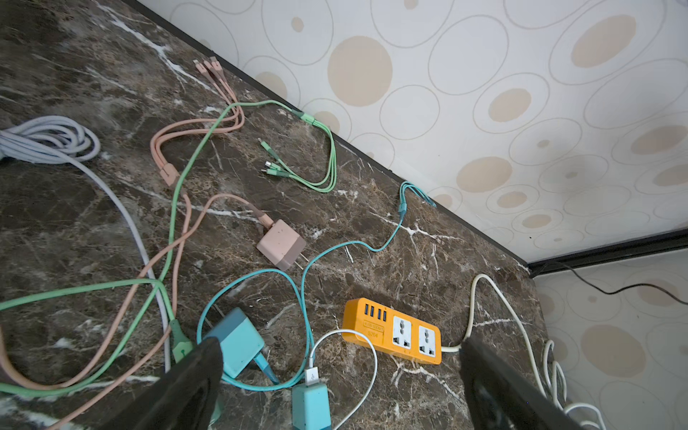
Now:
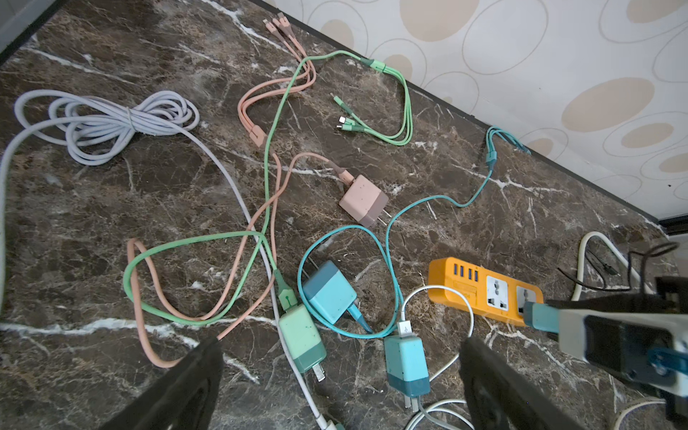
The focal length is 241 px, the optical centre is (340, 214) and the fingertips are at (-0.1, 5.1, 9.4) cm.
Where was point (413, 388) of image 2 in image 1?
out of view
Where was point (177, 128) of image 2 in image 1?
[65, 158]
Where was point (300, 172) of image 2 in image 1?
[216, 212]
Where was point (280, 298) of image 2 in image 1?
[174, 352]
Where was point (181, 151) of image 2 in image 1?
[69, 182]
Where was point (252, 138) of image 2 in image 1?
[162, 175]
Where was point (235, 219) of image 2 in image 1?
[130, 262]
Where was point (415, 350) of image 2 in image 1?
[319, 399]
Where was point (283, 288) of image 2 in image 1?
[180, 340]
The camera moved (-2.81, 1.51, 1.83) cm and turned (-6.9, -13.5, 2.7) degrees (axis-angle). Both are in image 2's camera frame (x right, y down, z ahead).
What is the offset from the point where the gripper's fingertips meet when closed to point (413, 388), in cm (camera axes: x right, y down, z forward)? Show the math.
In image 1: out of view, so can't triangulate
Depth ≈ 22.3 cm
Right of the camera ≈ 6.7 cm
Down from the camera ≈ 15.0 cm
From the fingertips = (right, down, depth) - fingertips = (6.7, 15.0, 22.3) - (-0.1, 5.1, 9.4) = (6.8, 9.9, 12.9) cm
Would closing now pinch that exact spot? no
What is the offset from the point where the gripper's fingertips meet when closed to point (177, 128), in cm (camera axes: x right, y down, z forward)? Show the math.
In image 1: (65, 158)
Lens distortion: small, but non-square pixels can throw off triangulation
Depth ≈ 24.0 cm
Right of the camera ≈ -16.3 cm
Down from the camera ≈ -8.0 cm
From the fingertips = (right, down, depth) - fingertips = (-16.3, -8.0, 24.0) - (-0.1, 5.1, 9.4) = (-16.2, -13.1, 14.6) cm
Would closing now pinch that exact spot? no
